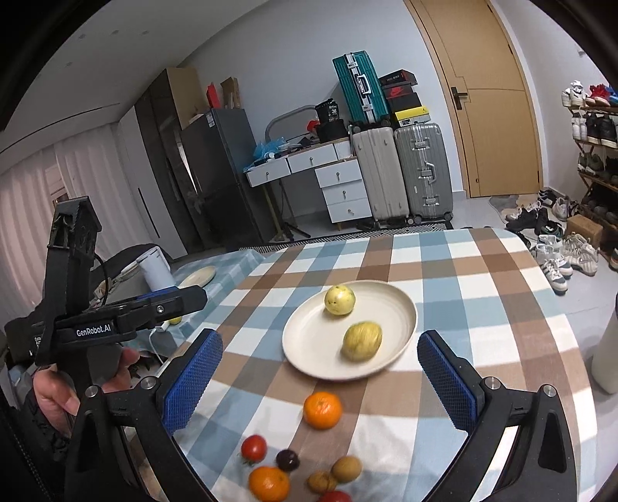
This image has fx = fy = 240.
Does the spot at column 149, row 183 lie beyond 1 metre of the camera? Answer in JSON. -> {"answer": true}
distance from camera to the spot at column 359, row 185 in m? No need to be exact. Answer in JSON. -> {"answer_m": 2.2}
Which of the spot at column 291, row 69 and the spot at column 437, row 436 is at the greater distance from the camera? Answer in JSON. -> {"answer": "spot at column 291, row 69"}
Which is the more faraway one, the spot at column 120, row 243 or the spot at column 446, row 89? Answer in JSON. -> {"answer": "spot at column 120, row 243"}
